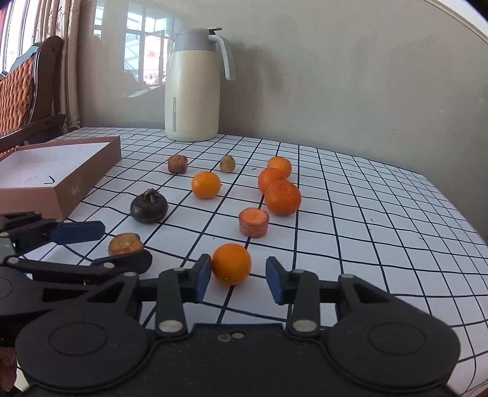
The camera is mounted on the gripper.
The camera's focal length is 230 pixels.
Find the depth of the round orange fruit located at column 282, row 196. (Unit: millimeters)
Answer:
249 millimeters
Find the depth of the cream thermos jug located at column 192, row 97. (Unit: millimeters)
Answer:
447 millimeters
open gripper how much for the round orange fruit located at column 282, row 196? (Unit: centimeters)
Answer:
4.3 centimeters
